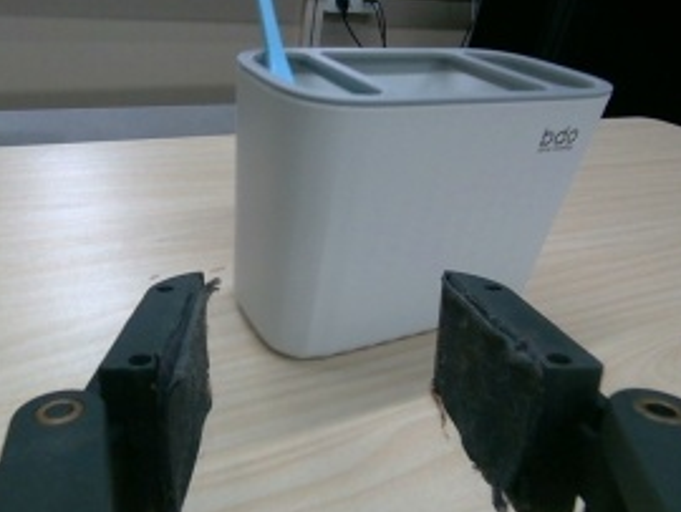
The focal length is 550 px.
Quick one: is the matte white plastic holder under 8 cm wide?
No
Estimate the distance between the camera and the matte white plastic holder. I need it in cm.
Roughly 18.6 cm
